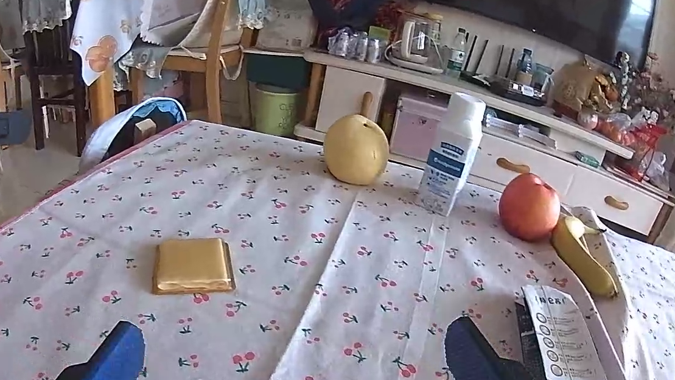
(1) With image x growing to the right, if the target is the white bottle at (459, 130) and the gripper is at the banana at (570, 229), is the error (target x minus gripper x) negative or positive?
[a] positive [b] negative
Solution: [b]
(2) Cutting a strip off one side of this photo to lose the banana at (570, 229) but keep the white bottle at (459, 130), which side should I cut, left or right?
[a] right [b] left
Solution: [a]
